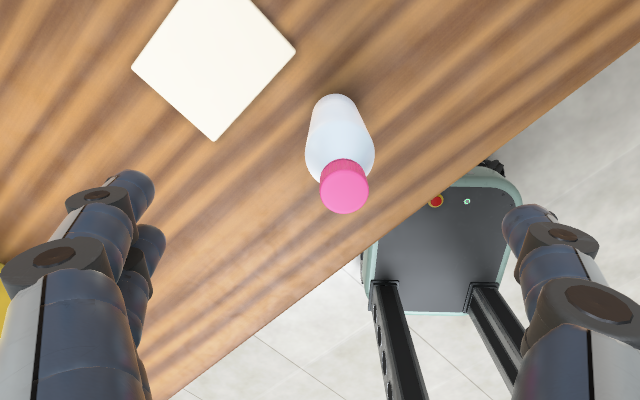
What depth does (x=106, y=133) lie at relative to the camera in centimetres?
44.2

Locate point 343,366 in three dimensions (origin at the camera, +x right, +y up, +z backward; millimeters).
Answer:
(124, -878, -1736)

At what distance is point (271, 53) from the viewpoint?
15.32 inches

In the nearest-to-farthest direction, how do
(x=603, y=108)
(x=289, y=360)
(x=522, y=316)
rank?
(x=603, y=108) < (x=522, y=316) < (x=289, y=360)

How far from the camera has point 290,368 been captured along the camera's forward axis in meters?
1.75

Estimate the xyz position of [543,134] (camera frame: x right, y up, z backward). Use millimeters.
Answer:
(810, 237, -1193)

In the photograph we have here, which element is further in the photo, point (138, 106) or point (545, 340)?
point (138, 106)

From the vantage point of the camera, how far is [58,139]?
1.465 feet

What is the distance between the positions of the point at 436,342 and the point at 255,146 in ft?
5.21

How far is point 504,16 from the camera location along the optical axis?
0.38 metres

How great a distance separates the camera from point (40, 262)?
6.7 centimetres

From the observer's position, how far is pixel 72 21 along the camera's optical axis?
0.39 metres

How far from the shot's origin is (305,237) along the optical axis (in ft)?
1.66

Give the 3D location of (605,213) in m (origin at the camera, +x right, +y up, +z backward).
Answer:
(1.150, -0.054, -1.326)

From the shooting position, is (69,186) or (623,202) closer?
(69,186)

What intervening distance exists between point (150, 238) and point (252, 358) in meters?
1.81

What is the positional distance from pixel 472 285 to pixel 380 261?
342mm

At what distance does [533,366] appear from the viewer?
0.06 m

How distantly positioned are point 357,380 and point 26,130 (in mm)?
1815

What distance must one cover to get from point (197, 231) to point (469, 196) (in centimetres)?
83.2

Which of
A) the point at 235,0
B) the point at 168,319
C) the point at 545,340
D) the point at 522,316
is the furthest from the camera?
the point at 522,316

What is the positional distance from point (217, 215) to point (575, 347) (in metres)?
0.48
